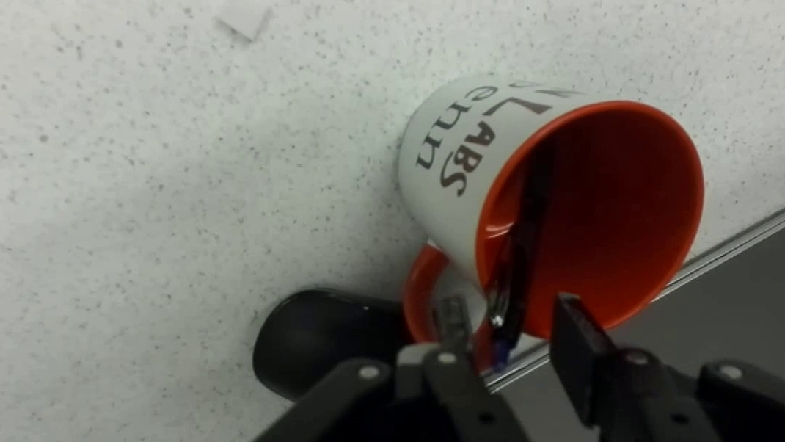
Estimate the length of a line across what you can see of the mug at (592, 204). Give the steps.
True size ≈ 11.1 cm
Endpoints: (409, 209), (702, 202)
Size in pixels = √((702 - 409)² + (209 - 202)²) = 293 px
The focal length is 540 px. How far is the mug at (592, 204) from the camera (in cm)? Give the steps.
Depth = focal length × true size / size in pixels = 540 × 11.1 / 293 = 20.5 cm
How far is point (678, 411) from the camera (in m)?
0.099
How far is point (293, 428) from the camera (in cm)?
10.1
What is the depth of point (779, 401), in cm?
10.8
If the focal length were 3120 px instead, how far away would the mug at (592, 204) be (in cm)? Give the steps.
Depth = focal length × true size / size in pixels = 3120 × 11.1 / 293 = 118.2 cm
